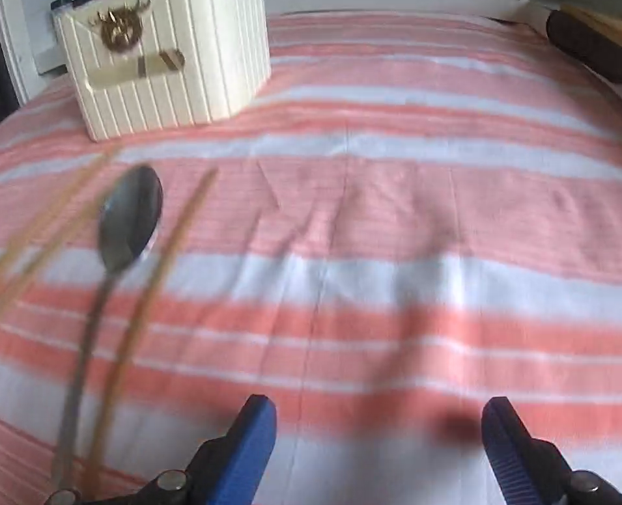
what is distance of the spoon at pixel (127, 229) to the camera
7.6 inches
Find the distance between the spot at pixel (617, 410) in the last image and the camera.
4.0 inches
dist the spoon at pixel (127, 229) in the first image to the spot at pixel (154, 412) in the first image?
4.0 inches
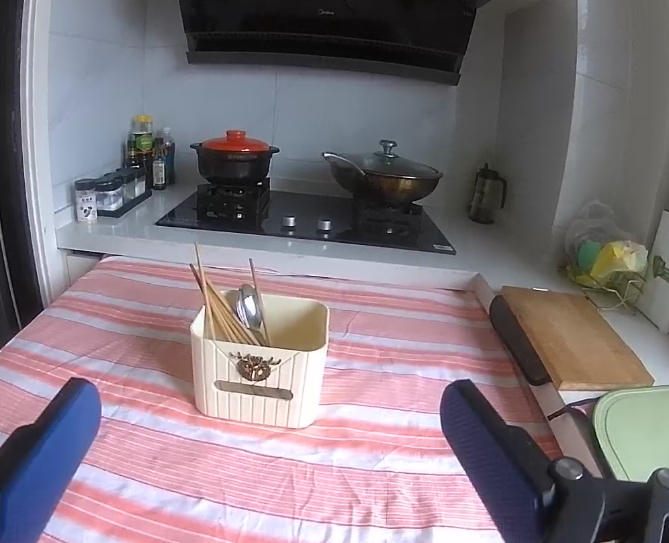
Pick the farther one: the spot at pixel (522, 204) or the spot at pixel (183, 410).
the spot at pixel (522, 204)
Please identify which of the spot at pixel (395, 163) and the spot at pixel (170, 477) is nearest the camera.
the spot at pixel (170, 477)
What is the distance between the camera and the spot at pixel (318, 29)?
41.7 inches
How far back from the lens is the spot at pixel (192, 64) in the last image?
45.6 inches
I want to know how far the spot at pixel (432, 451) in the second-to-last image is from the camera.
4.2 inches
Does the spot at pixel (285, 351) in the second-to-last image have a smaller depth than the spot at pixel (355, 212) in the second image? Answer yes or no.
yes
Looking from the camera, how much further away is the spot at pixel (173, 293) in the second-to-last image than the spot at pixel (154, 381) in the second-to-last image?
1.2 inches
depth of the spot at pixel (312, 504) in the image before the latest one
4.0 inches
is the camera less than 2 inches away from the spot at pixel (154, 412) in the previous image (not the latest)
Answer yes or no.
no
